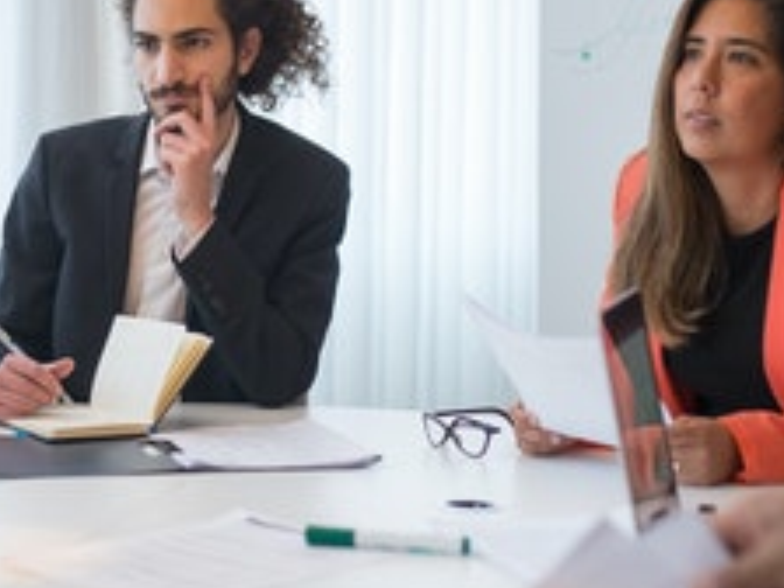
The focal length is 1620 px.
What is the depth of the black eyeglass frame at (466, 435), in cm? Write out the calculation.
Edges: (424, 432), (510, 425)
True size across the view ~ 10.7 cm
Size in pixels = sqrt((510 - 424)**2 + (432 - 425)**2) = 86 px
Depth = focal length * true size / size in pixels = 1620 * 10.7 / 86 = 201.6 cm
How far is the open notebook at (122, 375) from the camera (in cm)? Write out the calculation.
Edges: (6, 425), (211, 341)
True size across the view ~ 27.7 cm
Size in pixels = sqrt((211 - 6)**2 + (425 - 341)**2) = 222 px
Depth = focal length * true size / size in pixels = 1620 * 27.7 / 222 = 202.1 cm
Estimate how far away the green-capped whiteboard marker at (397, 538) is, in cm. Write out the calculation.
Edges: (302, 534), (472, 547)
True size across the view ~ 14.7 cm
Size in pixels = sqrt((472 - 302)**2 + (547 - 534)**2) = 170 px
Depth = focal length * true size / size in pixels = 1620 * 14.7 / 170 = 140.1 cm
